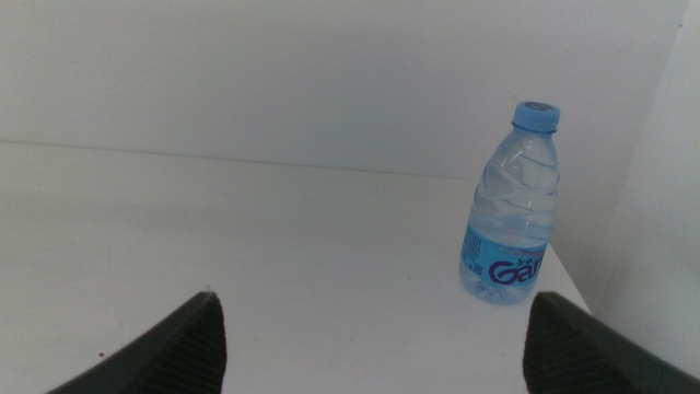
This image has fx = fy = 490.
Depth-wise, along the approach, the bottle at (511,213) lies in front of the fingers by 24.7 cm.
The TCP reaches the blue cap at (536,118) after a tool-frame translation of 12.2 cm to the right, 0.6 cm up and 24.1 cm forward.
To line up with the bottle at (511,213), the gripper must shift right.
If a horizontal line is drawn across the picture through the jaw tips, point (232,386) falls below it.
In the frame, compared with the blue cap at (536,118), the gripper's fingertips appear lower.
